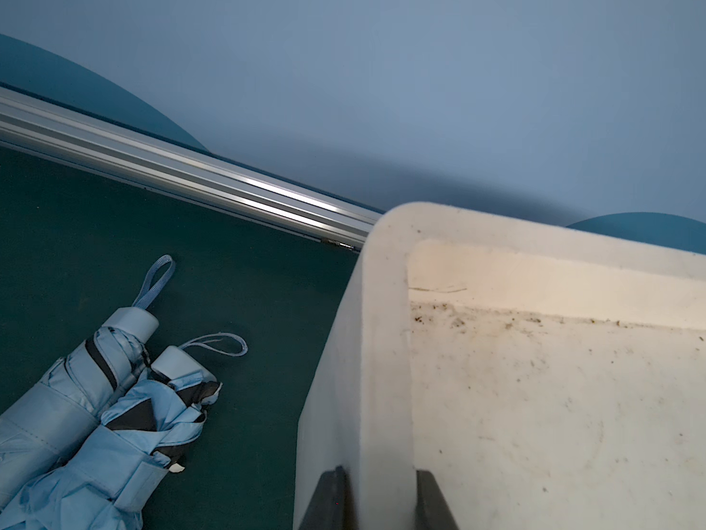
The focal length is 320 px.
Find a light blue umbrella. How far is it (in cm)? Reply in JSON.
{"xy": [35, 436], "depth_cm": 22.7}
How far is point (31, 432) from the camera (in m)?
0.227
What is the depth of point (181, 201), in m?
0.389
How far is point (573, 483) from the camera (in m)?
0.126
